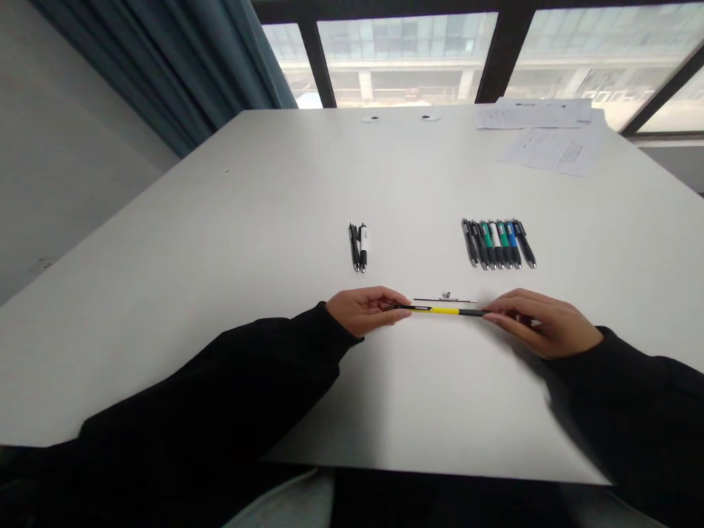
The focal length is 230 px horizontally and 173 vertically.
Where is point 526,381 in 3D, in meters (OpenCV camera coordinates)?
(0.203, 0.182, 0.236)

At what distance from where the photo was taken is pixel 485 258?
0.345 m

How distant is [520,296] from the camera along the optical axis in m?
0.233

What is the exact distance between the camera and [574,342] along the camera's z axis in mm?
193

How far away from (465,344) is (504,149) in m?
0.676

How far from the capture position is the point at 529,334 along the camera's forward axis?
220 millimetres

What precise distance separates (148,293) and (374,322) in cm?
34.9

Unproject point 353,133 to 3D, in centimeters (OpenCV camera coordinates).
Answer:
(1.0, -54.2, 71.9)

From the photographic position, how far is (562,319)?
200 mm

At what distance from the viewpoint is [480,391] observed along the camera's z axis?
0.244 m

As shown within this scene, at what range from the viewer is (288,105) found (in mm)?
1054

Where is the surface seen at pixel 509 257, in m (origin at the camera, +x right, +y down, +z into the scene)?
(0.259, -0.014, 0.338)

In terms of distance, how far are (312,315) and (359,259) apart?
0.474ft

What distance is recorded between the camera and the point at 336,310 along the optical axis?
265mm

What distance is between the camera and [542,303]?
21.4 cm
